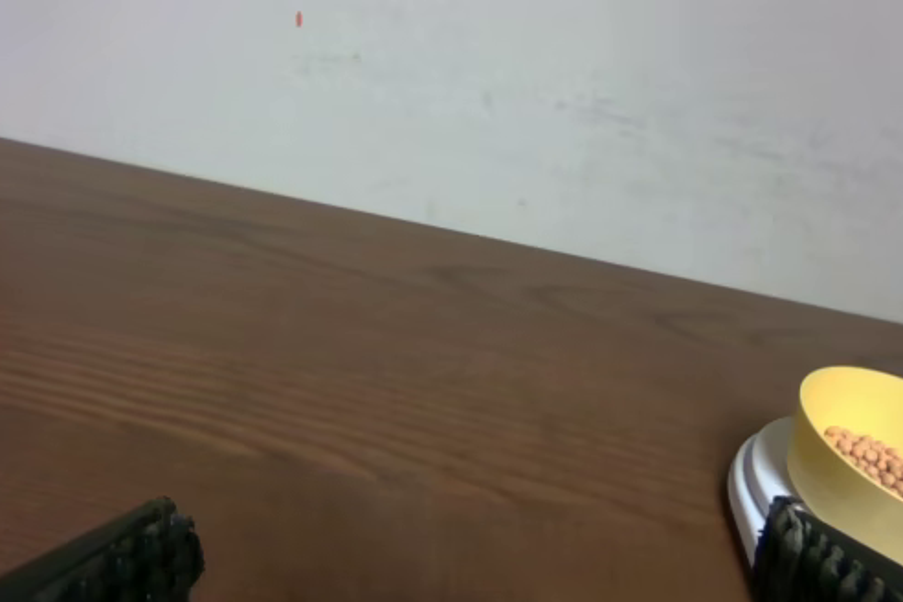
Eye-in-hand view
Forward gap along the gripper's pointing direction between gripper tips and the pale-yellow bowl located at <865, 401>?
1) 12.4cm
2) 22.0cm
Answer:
2
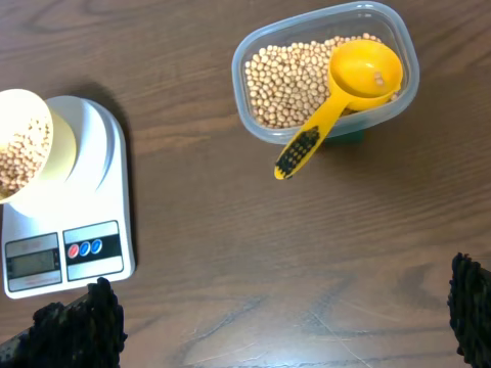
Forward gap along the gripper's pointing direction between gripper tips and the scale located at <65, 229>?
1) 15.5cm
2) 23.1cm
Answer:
2
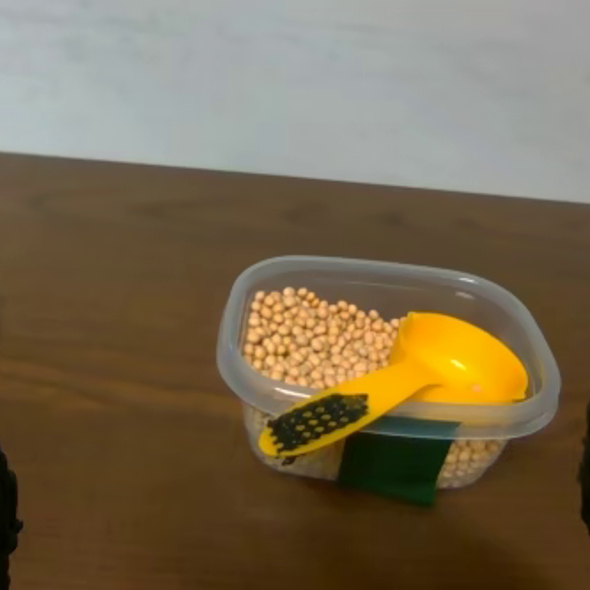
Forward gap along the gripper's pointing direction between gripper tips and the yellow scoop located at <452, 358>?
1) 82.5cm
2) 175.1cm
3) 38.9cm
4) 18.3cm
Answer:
4
